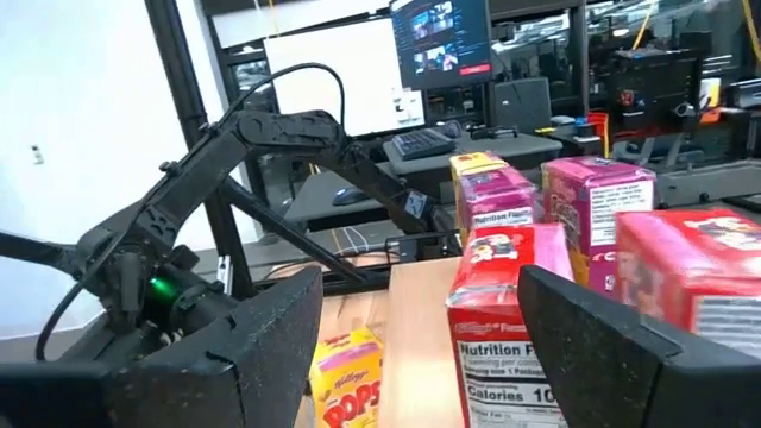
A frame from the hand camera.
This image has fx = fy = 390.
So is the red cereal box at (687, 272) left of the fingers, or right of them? right
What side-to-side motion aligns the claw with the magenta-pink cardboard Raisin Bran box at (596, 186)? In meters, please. right 0.119 m
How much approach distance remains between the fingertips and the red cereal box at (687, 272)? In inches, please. 0.6 in
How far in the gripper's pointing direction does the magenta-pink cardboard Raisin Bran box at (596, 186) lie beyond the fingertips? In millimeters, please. 132 mm
